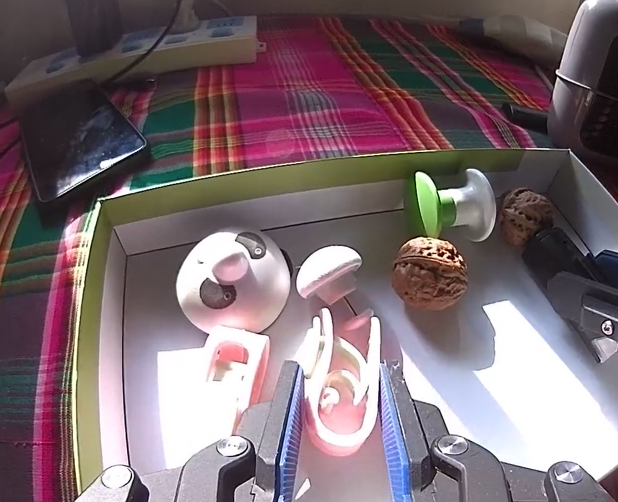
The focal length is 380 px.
depth of the pink-and-white clip seen at (341, 399) (cm): 12.1
the dark phone seen at (82, 144) depth (from camera) (cm): 21.1
depth excess of the walnut seen at (429, 273) over the small pink holder seen at (235, 368) (cm): 2.2
the walnut seen at (429, 273) / the spot at (533, 15) distance (cm): 53.3
estimated depth of the spot at (533, 358) (cm): 13.4
viewer distance to the spot at (260, 408) (cm): 9.4
the white box seen at (116, 349) camera depth (cm): 12.7
